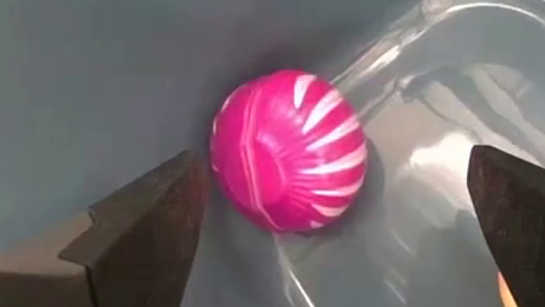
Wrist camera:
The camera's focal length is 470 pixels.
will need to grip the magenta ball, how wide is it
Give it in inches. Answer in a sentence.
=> I'd estimate 2.0 inches.
